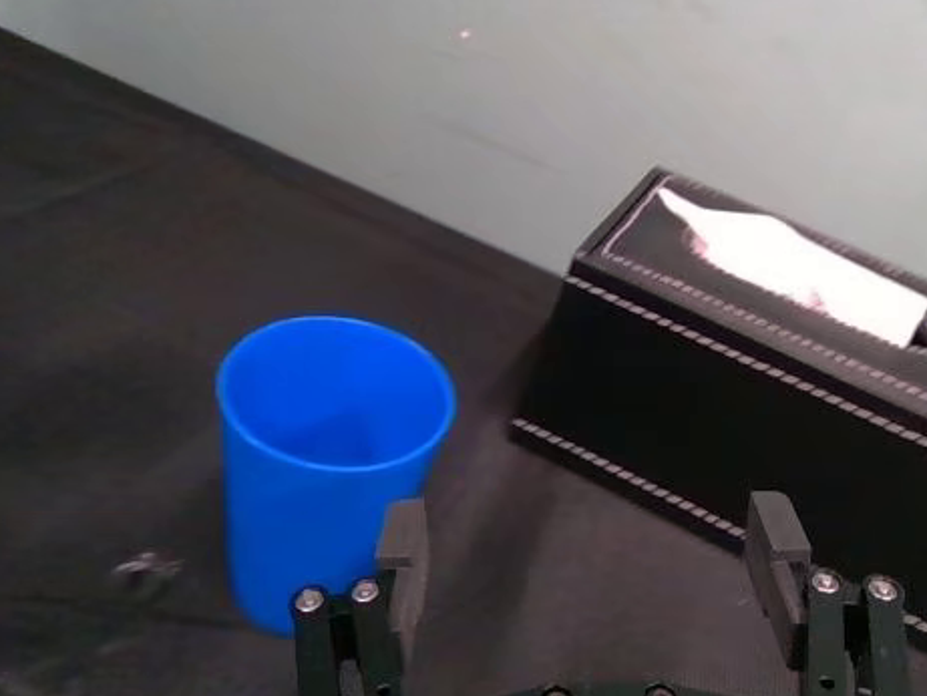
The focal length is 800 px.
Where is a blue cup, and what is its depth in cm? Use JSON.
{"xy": [338, 405], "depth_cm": 25.6}
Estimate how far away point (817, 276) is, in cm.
33.1
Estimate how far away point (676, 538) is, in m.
0.32
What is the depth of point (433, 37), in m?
0.73
